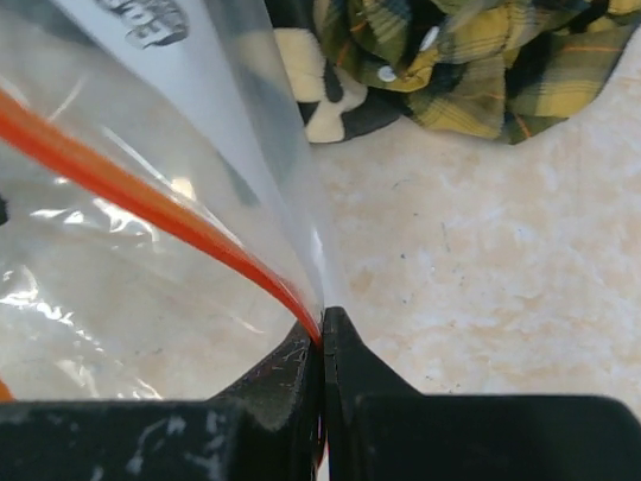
(1) How far off is the yellow plaid cloth at pixel column 478, row 50 from the surface at column 467, row 372? Answer in a sentence.
Solution: Between the surface at column 467, row 372 and the yellow plaid cloth at pixel column 478, row 50, the distance is 22.7 cm.
(2) How much depth separates the yellow plaid cloth at pixel column 478, row 50 from the surface at column 350, row 100? Answer in a sentence.
Solution: Seen from the camera, the surface at column 350, row 100 lies further off than the yellow plaid cloth at pixel column 478, row 50 by about 5.7 cm.
(3) Work out how far the surface at column 240, row 314 is from the camera's viewpoint. Answer in a sentence.
Solution: The surface at column 240, row 314 appears at a camera distance of 33.4 cm.
(4) How far back from the lens is the surface at column 363, row 295? Answer in a sentence.
Solution: The z-distance from the camera to the surface at column 363, row 295 is 34.9 cm.
(5) How far would I have to move to get from the surface at column 148, row 147 to the surface at column 108, row 108 in a straight line? Answer in a sentence.
Solution: The segment joining the surface at column 148, row 147 and the surface at column 108, row 108 has a length of 4.1 cm.
(6) I'm wondering how far the surface at column 465, row 179 is from the surface at column 363, row 295. Answer in a sentence.
Solution: A straight line from the surface at column 363, row 295 to the surface at column 465, row 179 would be 12.8 cm long.
(7) What's the z-distance of the surface at column 467, row 372 from the camera? Answer in a sentence.
Solution: The distance from the camera to the surface at column 467, row 372 is 34.9 cm.
(8) From where this photo was taken, how far away is the surface at column 108, row 108? Answer in a sentence.
Solution: The camera is separated from the surface at column 108, row 108 by 34.5 cm.
